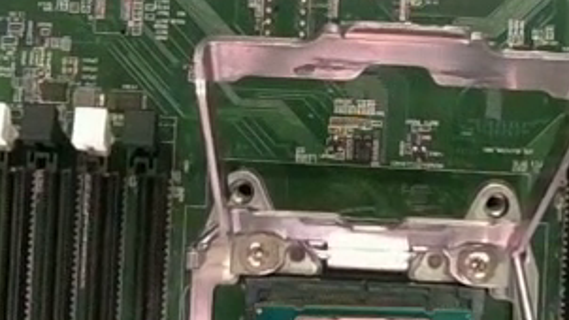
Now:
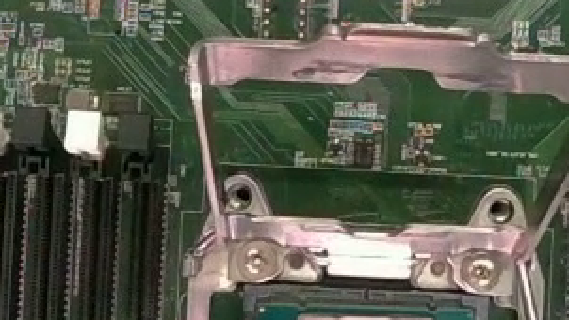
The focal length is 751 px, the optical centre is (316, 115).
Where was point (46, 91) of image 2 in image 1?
[53, 88]
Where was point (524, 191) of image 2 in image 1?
[519, 186]
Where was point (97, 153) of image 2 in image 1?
[103, 149]
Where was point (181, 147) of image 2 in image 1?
[185, 144]
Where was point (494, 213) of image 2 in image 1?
[490, 208]
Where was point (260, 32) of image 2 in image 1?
[262, 31]
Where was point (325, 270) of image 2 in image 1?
[324, 262]
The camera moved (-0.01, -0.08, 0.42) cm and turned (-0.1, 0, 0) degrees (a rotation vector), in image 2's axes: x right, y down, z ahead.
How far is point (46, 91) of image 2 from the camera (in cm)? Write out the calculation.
Same point in image 1: (53, 88)
Lens distortion: small
Corrected for the turn = (53, 88) rotated by (0.1, 0, 0) degrees = (53, 87)
Parallax in x = 53 - 46 = 7 px, too small to triangulate
Depth ≈ 16.2 cm
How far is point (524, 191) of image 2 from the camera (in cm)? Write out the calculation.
Same point in image 1: (519, 186)
Lens distortion: small
Corrected for the turn = (519, 186) rotated by (0.1, 0, 0) degrees = (519, 185)
Parallax in y = 185 - 191 = -6 px, too small to triangulate
Depth ≈ 16.1 cm
